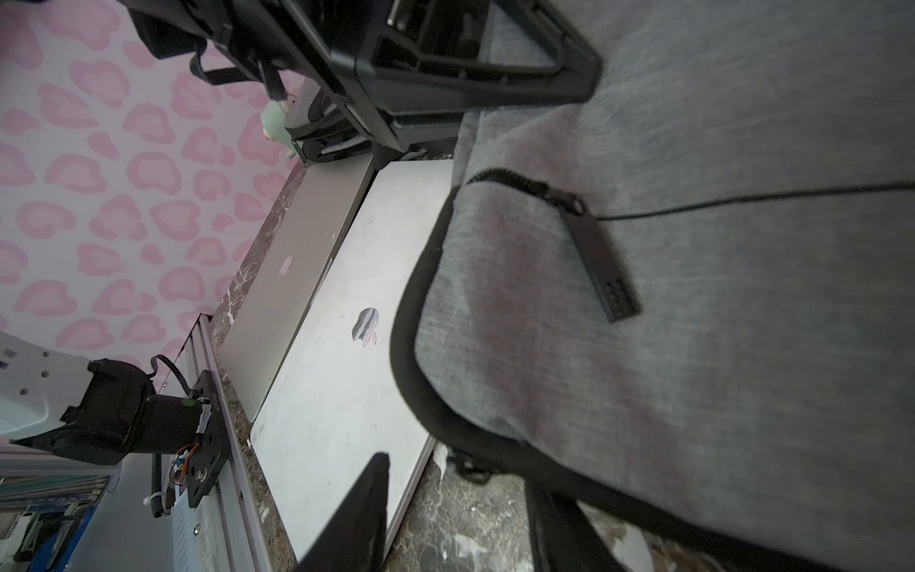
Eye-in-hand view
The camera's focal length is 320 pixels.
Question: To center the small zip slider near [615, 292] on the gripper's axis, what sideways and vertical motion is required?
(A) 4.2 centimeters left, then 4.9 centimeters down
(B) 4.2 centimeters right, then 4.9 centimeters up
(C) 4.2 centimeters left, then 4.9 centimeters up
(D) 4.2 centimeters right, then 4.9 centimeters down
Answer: B

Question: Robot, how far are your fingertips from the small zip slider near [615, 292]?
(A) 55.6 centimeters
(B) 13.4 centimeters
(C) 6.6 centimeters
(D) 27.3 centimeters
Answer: C

